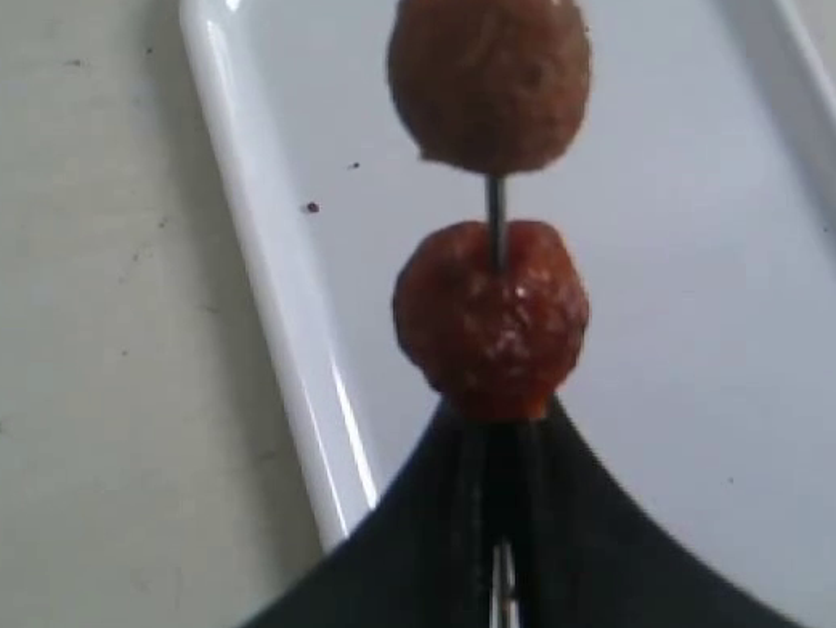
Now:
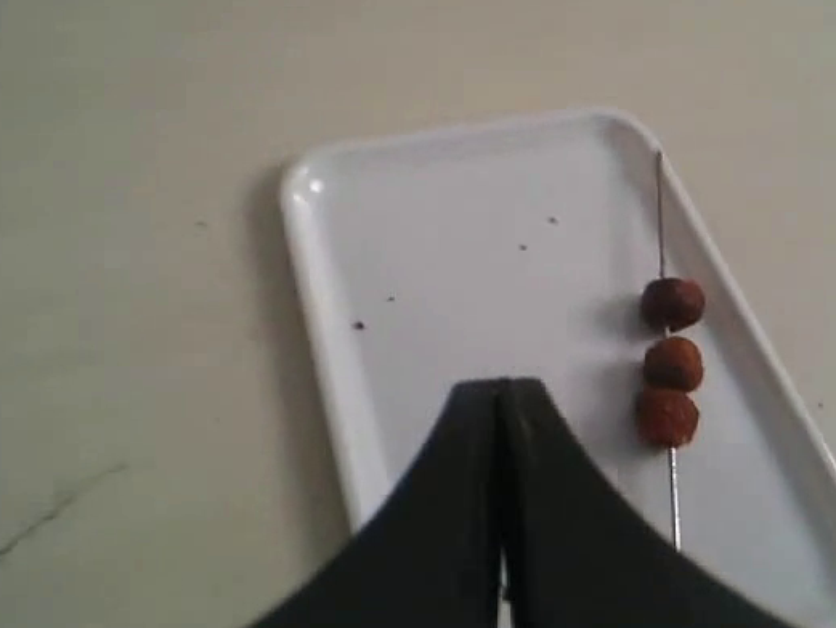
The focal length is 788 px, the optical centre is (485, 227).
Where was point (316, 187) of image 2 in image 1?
[231, 0]
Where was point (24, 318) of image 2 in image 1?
out of view
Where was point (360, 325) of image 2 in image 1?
[312, 206]
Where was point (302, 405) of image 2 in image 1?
[240, 327]
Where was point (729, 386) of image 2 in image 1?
[826, 262]
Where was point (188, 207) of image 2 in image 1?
[53, 42]
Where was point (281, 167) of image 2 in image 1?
out of view
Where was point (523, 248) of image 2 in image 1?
hidden
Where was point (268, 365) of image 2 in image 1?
[189, 273]
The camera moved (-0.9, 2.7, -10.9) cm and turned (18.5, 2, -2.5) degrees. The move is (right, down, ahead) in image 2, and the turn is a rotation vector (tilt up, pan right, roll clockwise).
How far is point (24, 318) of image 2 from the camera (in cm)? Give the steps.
Match in image 1: out of view, so can't triangulate
Depth by eye ≈ 32.4 cm
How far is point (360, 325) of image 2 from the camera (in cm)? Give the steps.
Match in image 1: (312, 206)
Lens distortion: small
Without the rotation = (312, 206) rotated by (-18.5, -2, 2.5) degrees = (270, 460)
Parallax in y = 460 − 325 = 135 px
Pixels from centre = 460 − 227 = 233 px
Depth = (focal length × move down − pixels from centre × move ahead) / parallax = (788 × 2.7 − 233 × (-10.9)) / 135 = (2127.6 − (-2539.7)) / 135 = 4667.3 / 135 = 34.6 cm
